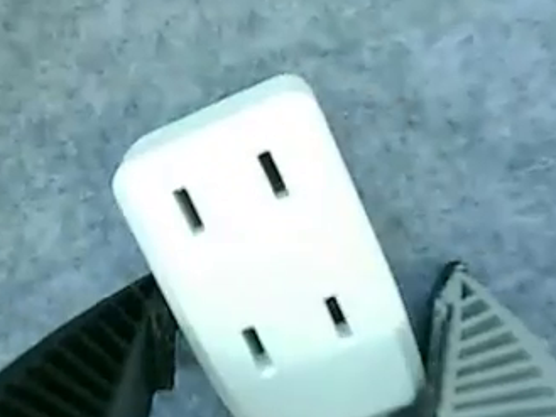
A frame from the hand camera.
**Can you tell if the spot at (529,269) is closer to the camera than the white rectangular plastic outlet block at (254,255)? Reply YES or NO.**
NO

